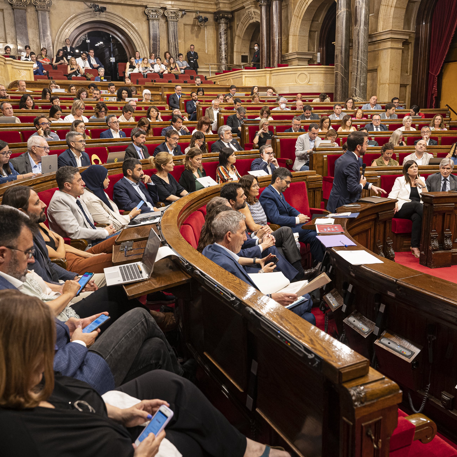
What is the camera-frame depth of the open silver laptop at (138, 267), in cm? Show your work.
Opposite edges: (107, 285), (160, 240)
Actual size across the view ≈ 31.7 cm
Size in pixels = √((160 − 107)² + (285 − 240)²) = 70 px
Focal length ≈ 460 px
Depth = focal length × actual size / size in pixels = 460 × 31.7 / 70 = 208.3 cm
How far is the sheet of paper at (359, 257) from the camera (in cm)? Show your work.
Opposite edges: (335, 251), (382, 262)
Actual size across the view ≈ 24.7 cm
Size in pixels = √((382 − 335)² + (262 − 251)²) = 48 px
Depth = focal length × actual size / size in pixels = 460 × 24.7 / 48 = 236.7 cm
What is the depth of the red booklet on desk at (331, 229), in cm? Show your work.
Opposite edges: (316, 229), (343, 229)
Actual size across the view ≈ 16.7 cm
Size in pixels = 343 − 316 = 27 px
Depth = focal length × actual size / size in pixels = 460 × 16.7 / 27 = 284.5 cm
